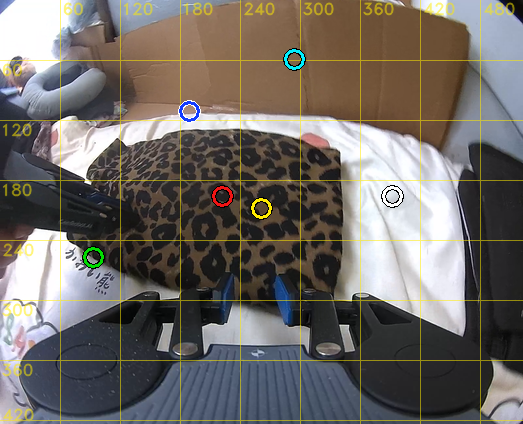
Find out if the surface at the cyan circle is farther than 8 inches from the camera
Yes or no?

Yes.

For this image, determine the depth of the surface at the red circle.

8.6 inches.

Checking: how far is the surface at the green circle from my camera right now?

I'd say 8.4 inches.

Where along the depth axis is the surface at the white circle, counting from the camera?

About 9.1 inches.

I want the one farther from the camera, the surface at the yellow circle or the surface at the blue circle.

I'd go with the surface at the blue circle.

